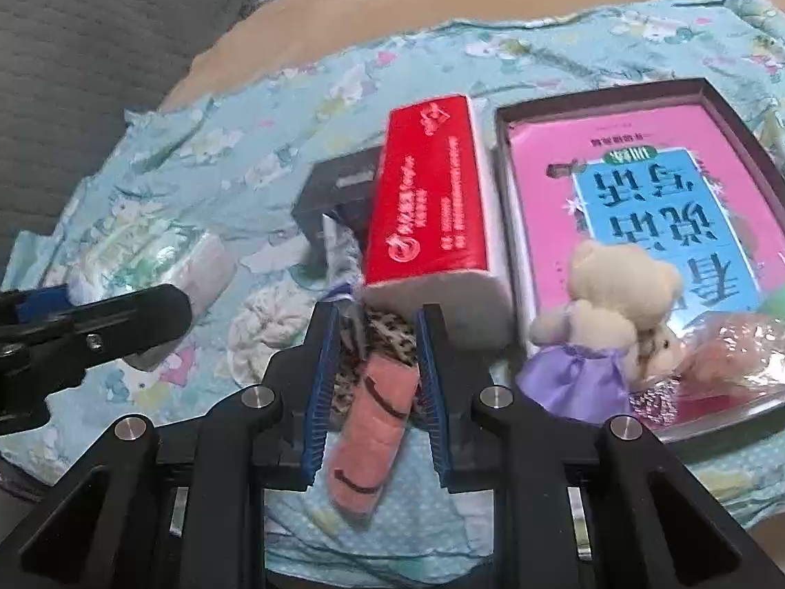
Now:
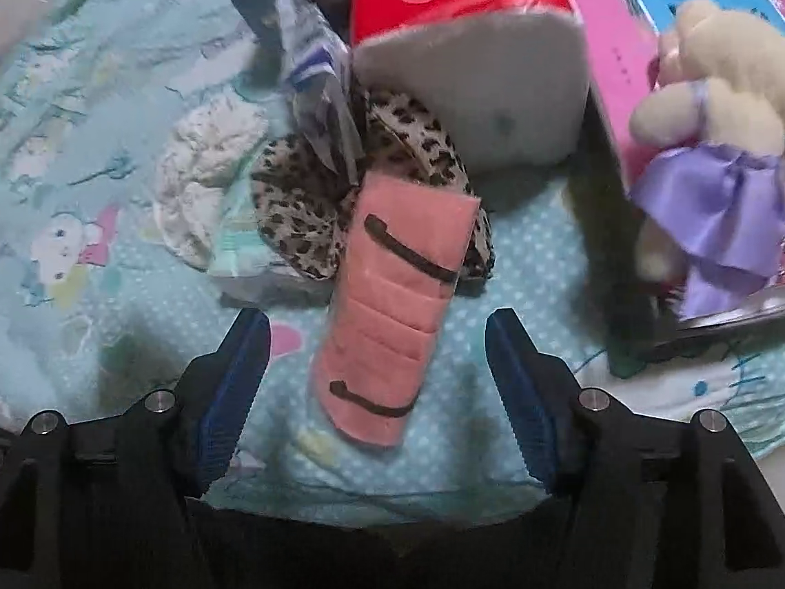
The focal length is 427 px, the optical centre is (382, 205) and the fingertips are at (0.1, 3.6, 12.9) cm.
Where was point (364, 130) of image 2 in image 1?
[367, 331]
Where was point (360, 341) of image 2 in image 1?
[354, 448]
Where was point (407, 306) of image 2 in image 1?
[380, 431]
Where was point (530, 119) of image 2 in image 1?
[475, 326]
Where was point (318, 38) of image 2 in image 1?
[345, 271]
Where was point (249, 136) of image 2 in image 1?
[301, 318]
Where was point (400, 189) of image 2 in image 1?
[384, 365]
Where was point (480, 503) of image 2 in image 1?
[431, 568]
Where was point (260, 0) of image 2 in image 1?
[312, 220]
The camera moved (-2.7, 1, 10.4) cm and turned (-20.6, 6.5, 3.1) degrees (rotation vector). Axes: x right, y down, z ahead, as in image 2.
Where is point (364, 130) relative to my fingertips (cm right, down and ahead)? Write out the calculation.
Same point in image 1: (367, 331)
Lens distortion: too large to triangulate
Depth: about 13.8 cm
Right of the camera = (x - centre x) * depth / focal length = (364 - 382) * 13.8 / 427 = -0.6 cm
Down from the camera = (y - centre y) * depth / focal length = (130 - 205) * 13.8 / 427 = -2.4 cm
Offset = (right, down, depth) - fingertips = (-0.6, -2.4, 13.8) - (0.1, 3.6, 12.9) = (-0.7, -6.0, 0.9) cm
Between the fingers? no
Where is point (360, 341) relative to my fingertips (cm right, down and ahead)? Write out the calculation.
Same point in image 1: (354, 448)
Lens distortion: too large to triangulate
Depth: about 13.6 cm
Right of the camera: about -0.7 cm
Down from the camera: about 4.5 cm
Offset = (right, down, depth) - fingertips = (-0.7, 4.5, 13.6) - (0.1, 3.6, 12.9) = (-0.8, 0.9, 0.7) cm
Between the fingers? yes
